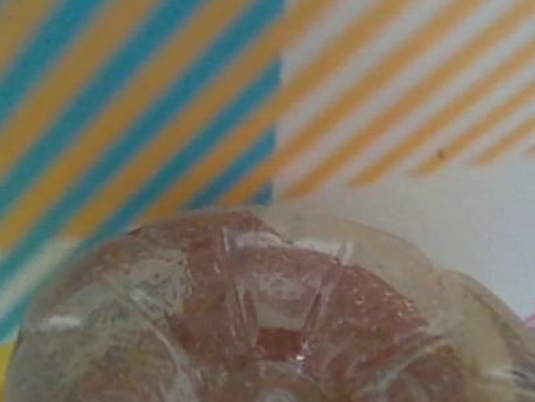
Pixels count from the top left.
Operator: Is the separation between the bottle at pixel (250, 337) and the tool tip below 1.1 centimeters? (Y/N)
Robot: N
